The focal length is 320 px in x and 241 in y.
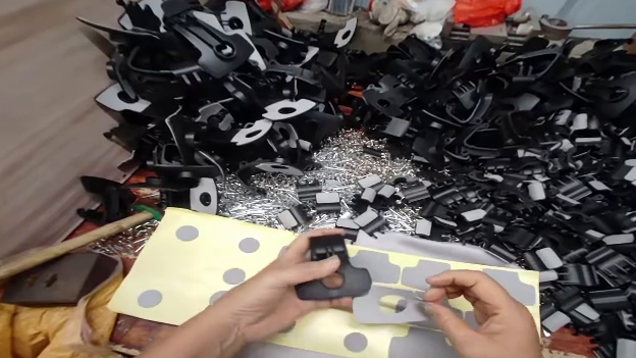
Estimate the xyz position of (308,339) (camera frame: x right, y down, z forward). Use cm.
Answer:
(-1.1, 23.6, 32.8)

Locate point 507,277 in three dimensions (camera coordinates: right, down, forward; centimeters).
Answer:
(23.5, 16.1, 35.9)

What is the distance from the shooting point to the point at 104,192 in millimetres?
465

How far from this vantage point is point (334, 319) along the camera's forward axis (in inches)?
13.58

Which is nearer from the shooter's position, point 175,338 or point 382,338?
point 175,338

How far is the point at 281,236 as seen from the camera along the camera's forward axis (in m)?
0.432

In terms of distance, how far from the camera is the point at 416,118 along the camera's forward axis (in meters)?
0.555

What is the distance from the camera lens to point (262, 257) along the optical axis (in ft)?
1.334

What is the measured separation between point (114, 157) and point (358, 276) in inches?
16.70

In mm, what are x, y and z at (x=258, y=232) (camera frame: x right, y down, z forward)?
(-78, 97, 426)

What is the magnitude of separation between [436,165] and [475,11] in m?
0.421

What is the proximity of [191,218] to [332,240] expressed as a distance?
0.207m

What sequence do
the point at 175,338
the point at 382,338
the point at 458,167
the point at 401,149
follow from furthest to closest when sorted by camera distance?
the point at 401,149, the point at 458,167, the point at 382,338, the point at 175,338

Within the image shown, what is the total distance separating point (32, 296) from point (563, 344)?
2.031 feet

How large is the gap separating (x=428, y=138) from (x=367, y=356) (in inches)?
15.44

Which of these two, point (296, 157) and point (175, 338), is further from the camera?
point (296, 157)

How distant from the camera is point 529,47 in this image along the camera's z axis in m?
0.551

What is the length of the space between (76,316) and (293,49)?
1.907 ft

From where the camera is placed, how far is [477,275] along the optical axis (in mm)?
247

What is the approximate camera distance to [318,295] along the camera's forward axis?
0.317 m

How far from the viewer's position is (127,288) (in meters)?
0.381

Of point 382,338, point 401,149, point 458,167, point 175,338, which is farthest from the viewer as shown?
point 401,149
